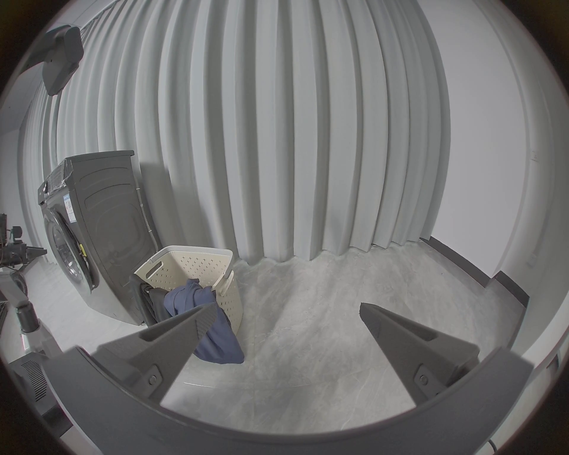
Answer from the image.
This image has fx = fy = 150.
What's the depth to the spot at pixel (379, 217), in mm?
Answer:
Around 1040 millimetres
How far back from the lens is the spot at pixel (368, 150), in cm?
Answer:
Around 83.7 centimetres
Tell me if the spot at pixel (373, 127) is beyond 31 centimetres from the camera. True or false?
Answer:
True
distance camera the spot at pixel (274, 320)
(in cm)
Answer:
Around 65.4 centimetres
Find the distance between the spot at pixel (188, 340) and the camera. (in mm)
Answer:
Around 67 millimetres
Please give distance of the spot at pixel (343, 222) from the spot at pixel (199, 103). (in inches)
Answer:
Around 42.9 inches
